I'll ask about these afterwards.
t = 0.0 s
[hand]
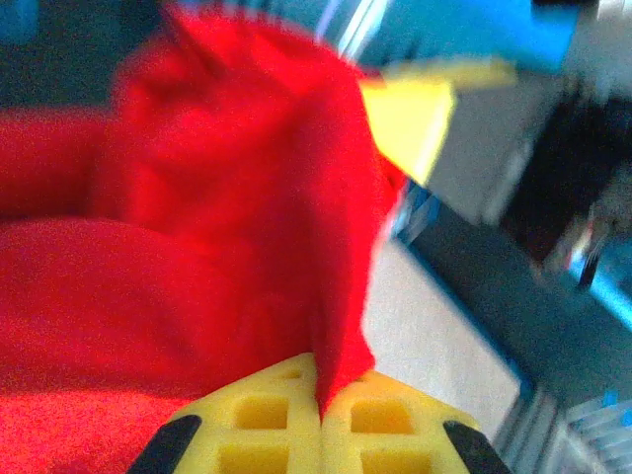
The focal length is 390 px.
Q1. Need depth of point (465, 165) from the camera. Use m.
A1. The camera is 0.145 m from point (465, 165).

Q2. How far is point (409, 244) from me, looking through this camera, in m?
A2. Point (409, 244) sits about 0.809 m away.

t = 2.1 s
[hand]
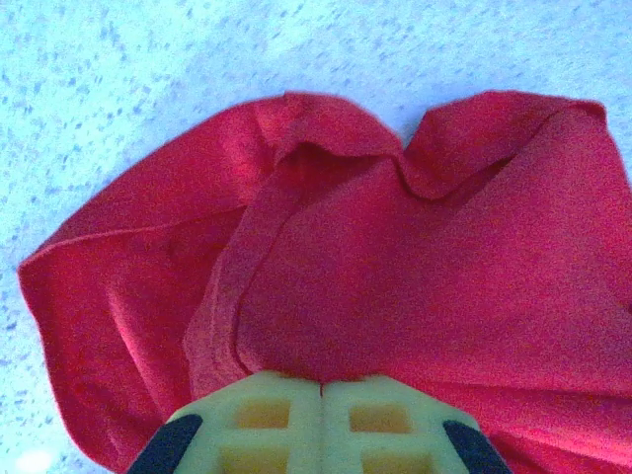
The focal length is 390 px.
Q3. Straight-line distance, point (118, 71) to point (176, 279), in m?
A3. About 0.106 m apart.

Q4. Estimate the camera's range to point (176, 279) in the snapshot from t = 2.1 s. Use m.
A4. Approximately 0.179 m.

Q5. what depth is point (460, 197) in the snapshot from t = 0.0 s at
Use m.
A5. The camera is 0.153 m from point (460, 197) in the snapshot from t = 0.0 s.

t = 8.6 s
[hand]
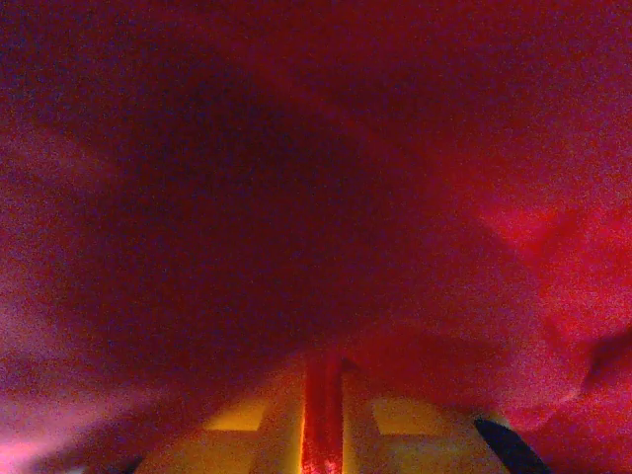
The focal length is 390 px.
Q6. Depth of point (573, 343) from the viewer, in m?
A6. Depth: 0.094 m.

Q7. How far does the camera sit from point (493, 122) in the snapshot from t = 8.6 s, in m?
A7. Approximately 0.072 m.

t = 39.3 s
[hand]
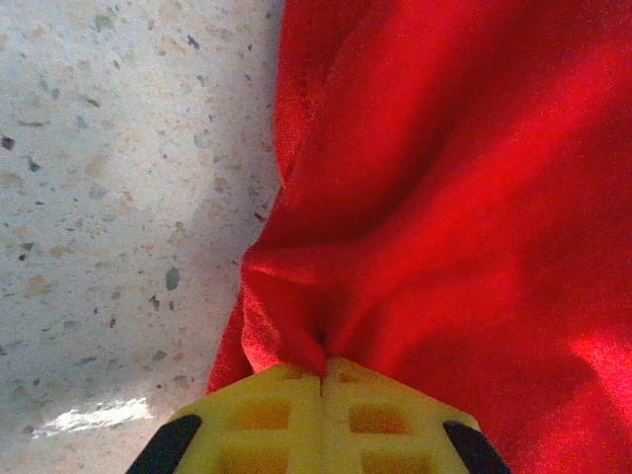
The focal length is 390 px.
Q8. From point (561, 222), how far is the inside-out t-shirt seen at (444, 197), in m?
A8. Best guess: 0.041 m.

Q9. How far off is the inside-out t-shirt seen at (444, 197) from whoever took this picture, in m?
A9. I'd estimate 0.098 m.

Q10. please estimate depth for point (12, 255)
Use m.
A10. It's roughly 0.073 m from the lens.

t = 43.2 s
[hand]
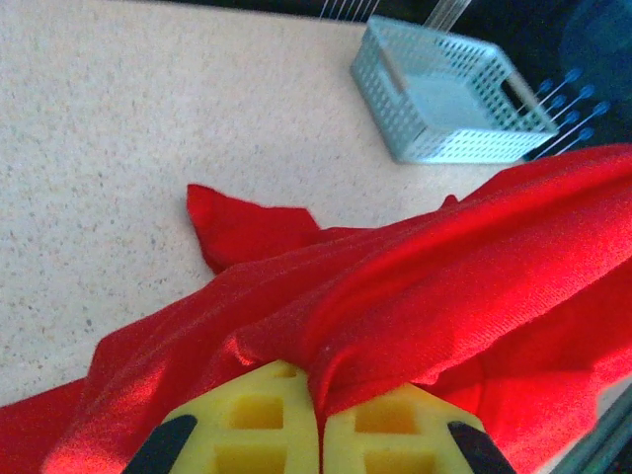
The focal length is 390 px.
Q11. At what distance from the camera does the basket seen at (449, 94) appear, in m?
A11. Its depth is about 0.688 m.

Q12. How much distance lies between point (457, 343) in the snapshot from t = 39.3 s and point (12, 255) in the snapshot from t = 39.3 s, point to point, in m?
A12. Somewhere around 0.112 m.

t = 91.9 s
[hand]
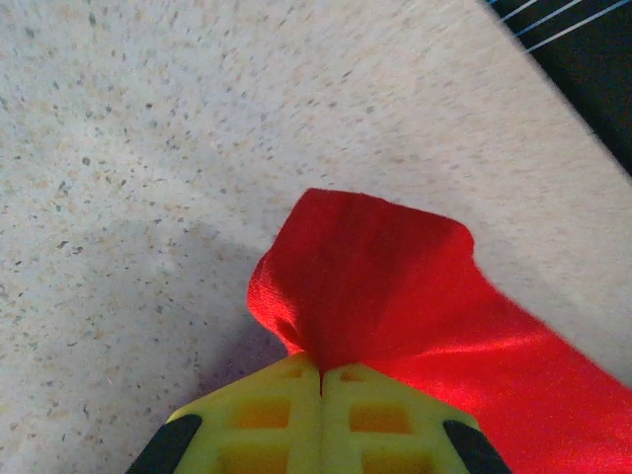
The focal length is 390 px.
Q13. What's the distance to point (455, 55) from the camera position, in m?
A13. 0.282 m, roughly.

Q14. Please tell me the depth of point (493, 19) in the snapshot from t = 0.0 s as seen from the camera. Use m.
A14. 0.614 m or so.

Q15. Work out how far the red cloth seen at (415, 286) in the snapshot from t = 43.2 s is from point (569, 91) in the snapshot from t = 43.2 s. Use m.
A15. approx 0.731 m

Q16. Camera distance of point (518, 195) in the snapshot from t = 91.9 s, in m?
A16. Roughly 0.309 m from the viewpoint.

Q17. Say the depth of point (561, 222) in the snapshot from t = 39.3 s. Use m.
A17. Around 0.111 m.

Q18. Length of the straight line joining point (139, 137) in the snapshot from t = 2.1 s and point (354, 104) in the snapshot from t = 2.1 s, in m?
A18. 0.111 m or so.

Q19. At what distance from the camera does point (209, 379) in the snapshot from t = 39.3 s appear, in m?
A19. Depth: 0.102 m.

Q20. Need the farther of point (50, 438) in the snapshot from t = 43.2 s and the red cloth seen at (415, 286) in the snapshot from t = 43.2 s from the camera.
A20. I'd go with point (50, 438) in the snapshot from t = 43.2 s.

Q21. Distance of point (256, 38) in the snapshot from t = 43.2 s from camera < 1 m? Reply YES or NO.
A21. YES

